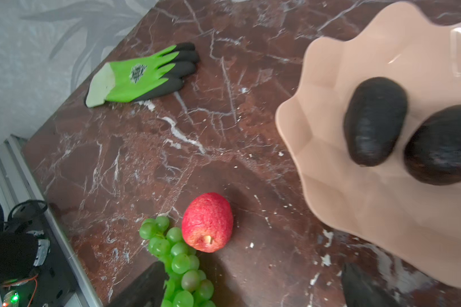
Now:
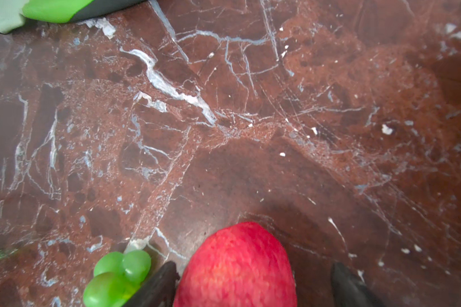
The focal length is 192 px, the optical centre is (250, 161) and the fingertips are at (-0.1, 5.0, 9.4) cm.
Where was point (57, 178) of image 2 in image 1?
[118, 185]
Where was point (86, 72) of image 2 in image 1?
[137, 128]
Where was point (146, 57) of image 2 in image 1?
[171, 121]
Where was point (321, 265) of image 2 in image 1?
[250, 216]
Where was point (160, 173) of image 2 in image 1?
[176, 179]
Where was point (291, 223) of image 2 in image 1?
[238, 198]
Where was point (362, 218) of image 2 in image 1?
[268, 193]
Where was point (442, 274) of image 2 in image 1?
[299, 214]
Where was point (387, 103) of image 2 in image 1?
[281, 142]
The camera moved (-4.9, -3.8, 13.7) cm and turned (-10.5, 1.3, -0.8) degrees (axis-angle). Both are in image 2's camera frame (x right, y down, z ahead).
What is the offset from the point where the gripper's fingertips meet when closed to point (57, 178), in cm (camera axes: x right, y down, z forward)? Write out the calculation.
Same point in image 1: (118, 185)
Lens distortion: small
Without the rotation = (118, 185) rotated by (10.5, -1.3, 0.8) degrees = (112, 148)
Shift in x = 112 - 57 = 55 px
Pixels from centre = 112 - 250 = -138 px
Depth = (focal length · move right - pixels from centre · move ahead) / shift = (192 · (-4.9) - (-138) · 13.7) / 55 = (-940.8 - (-1890.6)) / 55 = 949.8 / 55 = 17.3 cm
Right of the camera = (x - centre x) · depth / focal length = (57 - 250) · 17.3 / 192 = -17.4 cm
Down from the camera = (y - centre y) · depth / focal length = (178 - 161) · 17.3 / 192 = 1.5 cm
From the fingertips = (right, down, depth) - fingertips = (-17.4, 1.5, 17.3) - (-0.1, 5.0, 9.4) = (-17.3, -3.5, 7.9) cm
Is that point where the fingertips would close? no
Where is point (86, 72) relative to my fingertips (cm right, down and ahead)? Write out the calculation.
Same point in image 1: (137, 128)
Lens distortion: small
Without the rotation = (137, 128) rotated by (10.5, -1.3, 0.8) degrees = (126, 88)
Shift in x = 126 - 86 = 40 px
Pixels from centre = 126 - 250 = -124 px
Depth = (focal length · move right - pixels from centre · move ahead) / shift = (192 · (-4.9) - (-124) · 13.7) / 40 = (-940.8 - (-1698.8)) / 40 = 758 / 40 = 18.9 cm
Right of the camera ≈ -16.2 cm
Down from the camera ≈ -8.3 cm
From the fingertips = (right, down, depth) - fingertips = (-16.2, -8.3, 18.9) - (-0.1, 5.0, 9.4) = (-16.1, -13.3, 9.5) cm
Is that point where the fingertips would close? no
